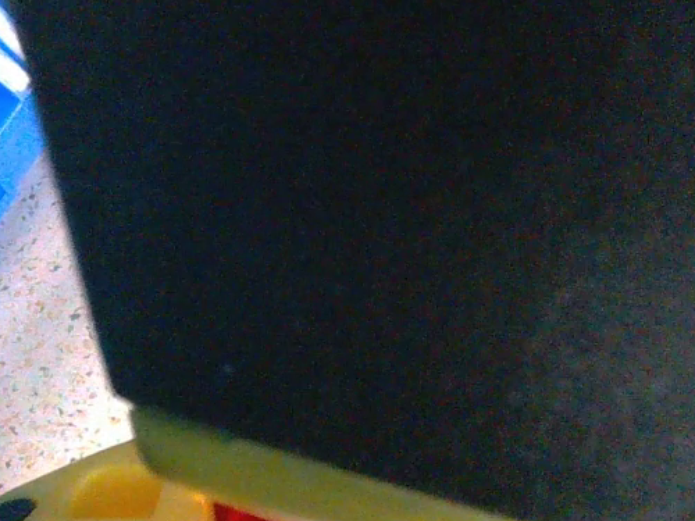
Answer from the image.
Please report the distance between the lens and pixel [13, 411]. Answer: Approximately 23.1 cm.
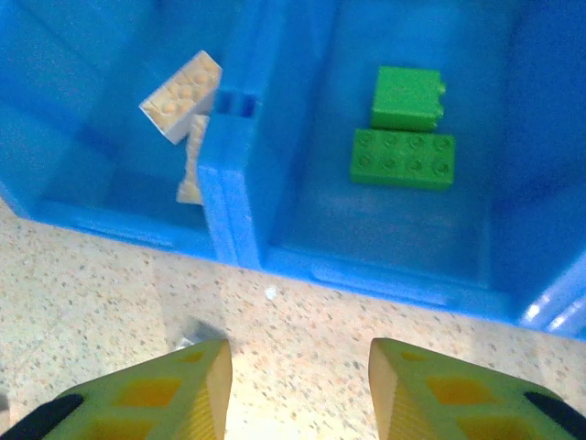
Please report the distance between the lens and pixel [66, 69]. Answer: Approximately 23.5 cm.
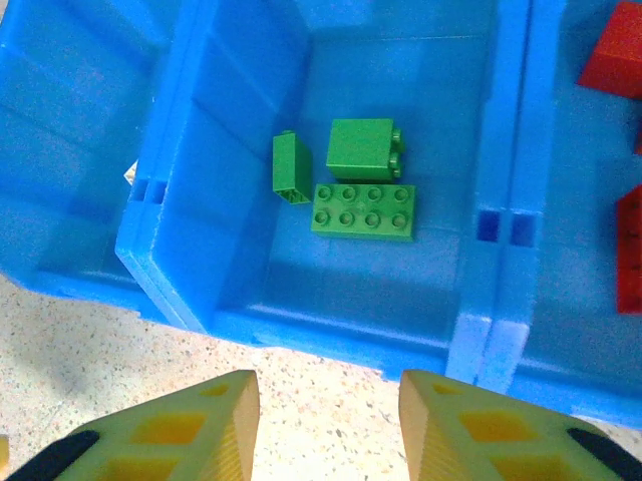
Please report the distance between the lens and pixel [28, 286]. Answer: Approximately 27.0 cm.
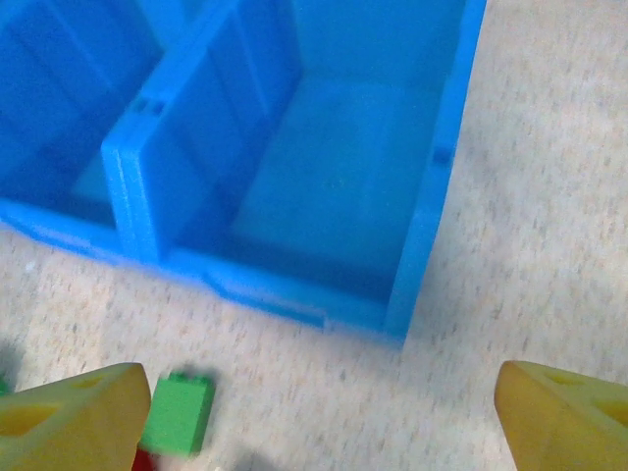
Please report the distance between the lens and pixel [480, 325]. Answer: Approximately 23.5 cm.
